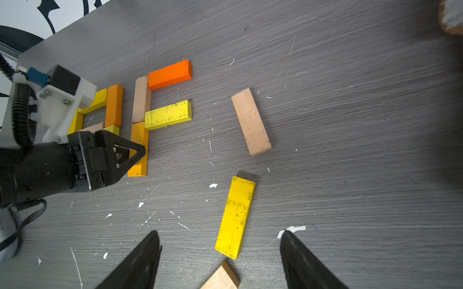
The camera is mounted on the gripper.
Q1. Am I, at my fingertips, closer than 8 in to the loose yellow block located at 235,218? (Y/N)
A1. Y

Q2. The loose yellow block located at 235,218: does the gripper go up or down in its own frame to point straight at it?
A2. Down

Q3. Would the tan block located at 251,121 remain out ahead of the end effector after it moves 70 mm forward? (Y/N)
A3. Y

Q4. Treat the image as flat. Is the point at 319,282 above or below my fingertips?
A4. Below

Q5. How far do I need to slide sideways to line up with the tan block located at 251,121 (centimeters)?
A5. Right by 3.7 cm

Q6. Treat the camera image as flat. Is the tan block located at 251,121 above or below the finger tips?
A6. Above

